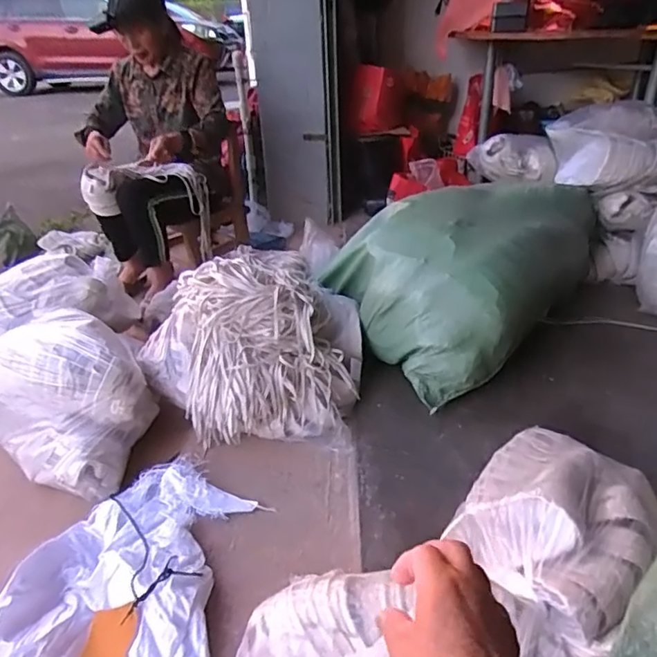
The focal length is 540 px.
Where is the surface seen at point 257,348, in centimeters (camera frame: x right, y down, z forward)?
(-16.7, 4.6, 127.3)

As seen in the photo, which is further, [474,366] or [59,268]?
[59,268]

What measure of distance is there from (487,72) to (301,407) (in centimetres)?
204.5

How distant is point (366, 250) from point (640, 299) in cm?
95.7

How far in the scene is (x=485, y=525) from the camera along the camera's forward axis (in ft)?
2.826

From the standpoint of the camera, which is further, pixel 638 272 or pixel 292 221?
pixel 292 221

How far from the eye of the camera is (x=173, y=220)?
1.969 m

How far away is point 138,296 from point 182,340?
0.901m

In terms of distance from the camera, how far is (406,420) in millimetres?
1311

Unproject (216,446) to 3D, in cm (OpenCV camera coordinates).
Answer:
(-26.2, 27.7, 127.1)

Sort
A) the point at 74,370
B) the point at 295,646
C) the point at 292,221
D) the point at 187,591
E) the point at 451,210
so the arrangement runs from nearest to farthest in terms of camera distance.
the point at 295,646 → the point at 187,591 → the point at 74,370 → the point at 451,210 → the point at 292,221

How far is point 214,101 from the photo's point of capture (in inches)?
76.29

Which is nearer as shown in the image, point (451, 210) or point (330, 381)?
point (330, 381)

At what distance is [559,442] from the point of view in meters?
1.039

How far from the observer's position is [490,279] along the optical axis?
1.265m

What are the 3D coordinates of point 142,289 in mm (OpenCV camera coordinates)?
(-759, -160, 2213)

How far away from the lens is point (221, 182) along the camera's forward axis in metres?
2.302

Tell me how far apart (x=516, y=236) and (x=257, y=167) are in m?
1.565

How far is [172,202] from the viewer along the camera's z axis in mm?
1931

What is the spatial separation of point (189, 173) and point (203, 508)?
1309 millimetres

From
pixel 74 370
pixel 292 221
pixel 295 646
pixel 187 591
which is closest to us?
pixel 295 646

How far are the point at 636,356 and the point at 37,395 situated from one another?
164.4 cm

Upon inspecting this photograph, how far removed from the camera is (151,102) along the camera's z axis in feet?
6.491
